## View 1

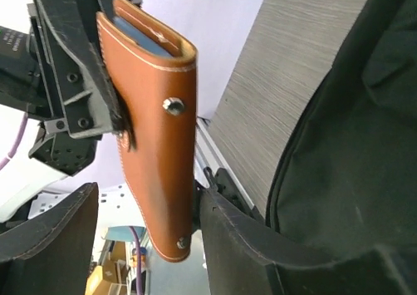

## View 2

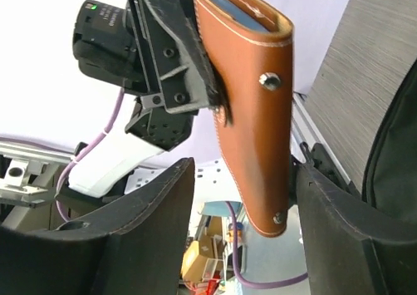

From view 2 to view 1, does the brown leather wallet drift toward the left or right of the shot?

Left.

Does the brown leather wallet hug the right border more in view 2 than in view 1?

Yes.

